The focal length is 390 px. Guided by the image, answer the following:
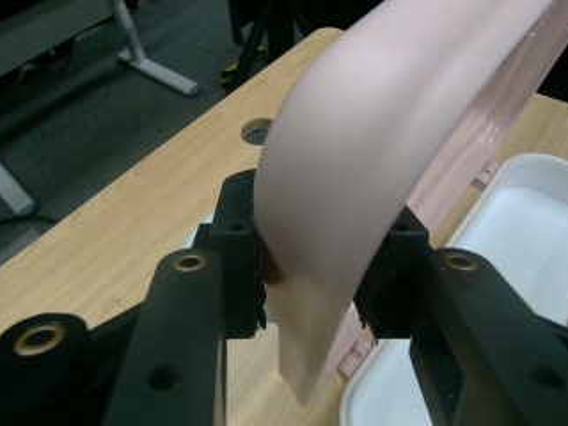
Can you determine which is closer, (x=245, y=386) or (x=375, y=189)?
(x=375, y=189)

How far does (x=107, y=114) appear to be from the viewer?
1599 mm

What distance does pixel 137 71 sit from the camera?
1.778m

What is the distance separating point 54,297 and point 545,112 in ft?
1.883

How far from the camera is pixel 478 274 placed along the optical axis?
7.5cm

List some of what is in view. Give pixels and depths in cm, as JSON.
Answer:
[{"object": "curved pink lid", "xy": [352, 167], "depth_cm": 6.6}]

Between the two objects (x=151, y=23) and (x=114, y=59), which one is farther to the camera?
(x=151, y=23)

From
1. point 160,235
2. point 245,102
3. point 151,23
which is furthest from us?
point 151,23

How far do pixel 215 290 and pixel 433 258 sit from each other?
4.5 centimetres

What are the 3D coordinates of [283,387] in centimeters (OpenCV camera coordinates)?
(-0.1, 13.4, 29.5)

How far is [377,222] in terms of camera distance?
6.5 cm

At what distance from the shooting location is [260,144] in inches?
18.37

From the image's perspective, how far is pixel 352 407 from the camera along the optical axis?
17.2 cm

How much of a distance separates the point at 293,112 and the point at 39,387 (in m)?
0.060

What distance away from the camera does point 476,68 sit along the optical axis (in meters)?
0.063

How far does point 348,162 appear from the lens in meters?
0.067

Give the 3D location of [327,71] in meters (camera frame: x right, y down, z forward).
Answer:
(0.008, -0.026, 0.072)

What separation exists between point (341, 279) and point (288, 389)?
254 millimetres
